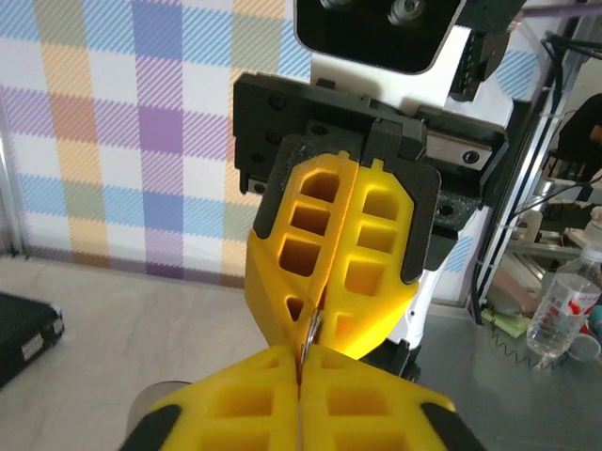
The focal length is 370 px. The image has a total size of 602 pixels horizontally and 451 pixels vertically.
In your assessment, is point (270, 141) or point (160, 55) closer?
point (270, 141)

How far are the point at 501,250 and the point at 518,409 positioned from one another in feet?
0.997

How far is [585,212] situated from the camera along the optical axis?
1.227 metres

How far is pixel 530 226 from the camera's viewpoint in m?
1.207

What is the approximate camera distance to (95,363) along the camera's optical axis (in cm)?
56.3

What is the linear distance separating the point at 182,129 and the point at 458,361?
68.0 cm

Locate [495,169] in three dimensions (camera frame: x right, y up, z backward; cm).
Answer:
(7.6, 2.2, -13.9)

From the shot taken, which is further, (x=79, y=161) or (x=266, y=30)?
(x=79, y=161)

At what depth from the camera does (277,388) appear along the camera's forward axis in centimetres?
6.9

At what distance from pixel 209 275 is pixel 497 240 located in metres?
0.625

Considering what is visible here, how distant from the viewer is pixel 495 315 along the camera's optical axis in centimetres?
77.4

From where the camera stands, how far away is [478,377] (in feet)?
2.078

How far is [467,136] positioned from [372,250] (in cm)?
6.6

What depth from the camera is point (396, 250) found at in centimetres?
10.6

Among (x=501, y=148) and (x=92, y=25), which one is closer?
(x=501, y=148)

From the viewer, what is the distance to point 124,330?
63.3cm

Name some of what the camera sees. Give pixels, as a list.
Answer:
- ring (309, 336)

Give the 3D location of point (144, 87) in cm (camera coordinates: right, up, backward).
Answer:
(-28.6, 26.3, -69.5)
